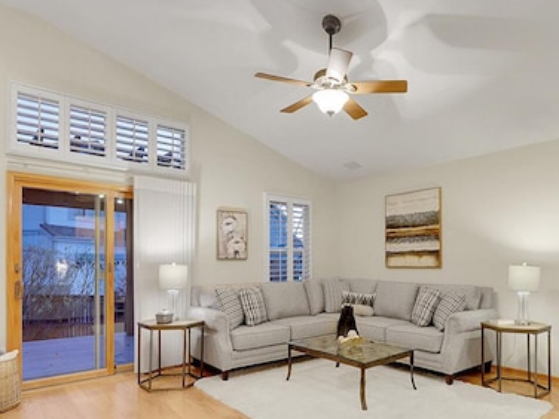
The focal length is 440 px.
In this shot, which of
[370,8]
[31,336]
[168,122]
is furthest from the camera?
[168,122]

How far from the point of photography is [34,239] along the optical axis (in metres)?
4.75

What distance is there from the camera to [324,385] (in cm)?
415

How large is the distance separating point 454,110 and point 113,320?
4.26 meters

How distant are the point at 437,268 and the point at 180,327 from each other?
10.2 feet

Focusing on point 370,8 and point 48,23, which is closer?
point 370,8

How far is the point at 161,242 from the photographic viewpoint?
17.1ft

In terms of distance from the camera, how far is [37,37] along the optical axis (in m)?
4.83

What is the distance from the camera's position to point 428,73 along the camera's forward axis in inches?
152

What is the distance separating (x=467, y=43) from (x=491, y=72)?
1.38 ft

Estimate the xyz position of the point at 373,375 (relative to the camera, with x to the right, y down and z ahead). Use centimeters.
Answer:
(101, 176, 444)

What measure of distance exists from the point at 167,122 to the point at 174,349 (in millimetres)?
2652

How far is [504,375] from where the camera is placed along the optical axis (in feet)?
14.2

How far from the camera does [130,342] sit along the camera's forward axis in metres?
5.18

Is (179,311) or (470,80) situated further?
(179,311)

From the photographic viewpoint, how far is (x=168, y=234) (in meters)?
5.25

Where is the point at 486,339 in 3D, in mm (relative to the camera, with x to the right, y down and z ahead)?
(2247, 1410, 4390)

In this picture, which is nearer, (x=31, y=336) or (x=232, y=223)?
(x=31, y=336)

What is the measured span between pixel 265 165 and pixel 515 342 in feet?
12.7

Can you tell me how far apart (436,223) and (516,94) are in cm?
200

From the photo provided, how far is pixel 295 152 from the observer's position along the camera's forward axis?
20.4 ft

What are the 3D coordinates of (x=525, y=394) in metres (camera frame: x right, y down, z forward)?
(2.29, 1.72, 3.69)

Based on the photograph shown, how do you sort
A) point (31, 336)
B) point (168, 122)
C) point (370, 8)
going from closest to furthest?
point (370, 8)
point (31, 336)
point (168, 122)
